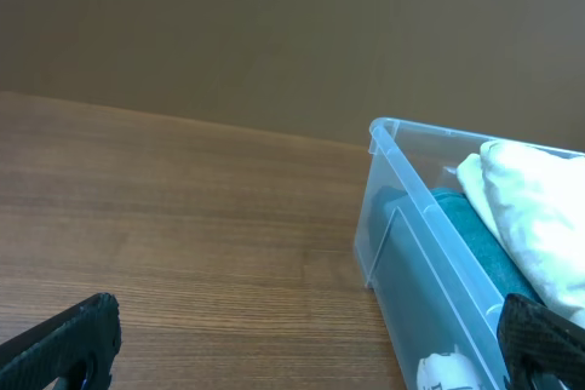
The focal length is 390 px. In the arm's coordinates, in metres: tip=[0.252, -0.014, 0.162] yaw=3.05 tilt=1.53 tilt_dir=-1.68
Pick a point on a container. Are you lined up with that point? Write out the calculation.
Container: at (409, 240)
Where the gripper would land if lowered vertically: below the picture
Gap right in the picture ≈ 0.094 m
Gap up in the picture ≈ 0.163 m
Picture right, in the arm's axes = (cos(yaw), sin(yaw)) = (cos(3.05), sin(3.05)) = (-0.996, 0.091)
Picture up, in the arm's axes = (-sin(yaw), cos(yaw)) = (-0.091, -0.996)
Move = gap right * picture right + gap up * picture up = 0.094 * (-0.996, 0.091) + 0.163 * (-0.091, -0.996) = (-0.108, -0.154) m
Target = tip + move = (0.252, -0.014) + (-0.108, -0.154) = (0.144, -0.168) m
Length of the move = sqrt((-0.108)^2 + (-0.154)^2) = 0.188 m
Lined up (within 0.02 m)? 0.188 >= 0.02, so no
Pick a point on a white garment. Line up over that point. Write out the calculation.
White garment: at (579, 222)
Where the gripper would land if lowered vertically: below the picture
Gap right in the picture ≈ 0.185 m
Gap up in the picture ≈ 0.138 m
Picture right, in the arm's axes = (cos(yaw), sin(yaw)) = (cos(3.05), sin(3.05)) = (-0.996, 0.091)
Picture up, in the arm's axes = (-sin(yaw), cos(yaw)) = (-0.091, -0.996)
Move = gap right * picture right + gap up * picture up = 0.185 * (-0.996, 0.091) + 0.138 * (-0.091, -0.996) = (-0.197, -0.121) m
Target = tip + move = (0.252, -0.014) + (-0.197, -0.121) = (0.055, -0.135) m
Length of the move = sqrt((-0.197)^2 + (-0.121)^2) = 0.231 m
Lined up before the move (within 0.02 m)? 0.231 >= 0.02, so no
